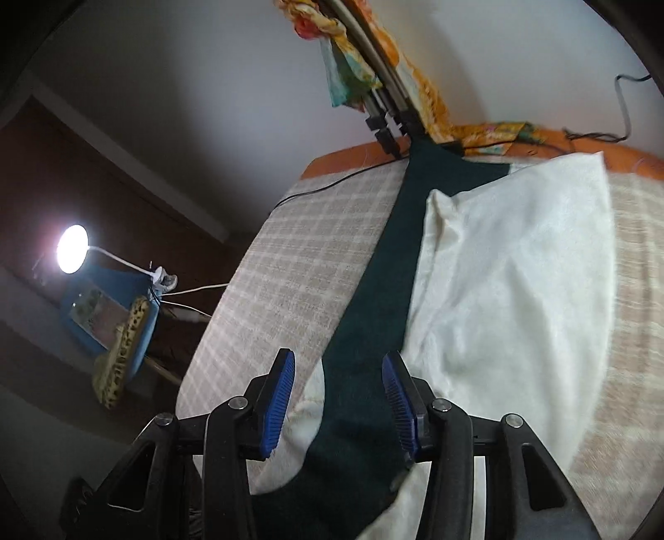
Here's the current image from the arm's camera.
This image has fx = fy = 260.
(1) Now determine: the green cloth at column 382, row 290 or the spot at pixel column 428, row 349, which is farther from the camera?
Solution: green cloth at column 382, row 290
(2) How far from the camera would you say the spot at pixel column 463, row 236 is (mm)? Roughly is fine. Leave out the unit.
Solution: 194
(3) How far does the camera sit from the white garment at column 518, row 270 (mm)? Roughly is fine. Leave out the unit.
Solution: 148
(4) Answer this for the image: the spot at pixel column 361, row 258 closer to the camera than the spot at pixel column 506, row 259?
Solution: no
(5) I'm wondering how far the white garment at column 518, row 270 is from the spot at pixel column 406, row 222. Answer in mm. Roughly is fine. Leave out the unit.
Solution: 129
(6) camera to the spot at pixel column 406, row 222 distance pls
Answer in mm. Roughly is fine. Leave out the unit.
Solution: 250
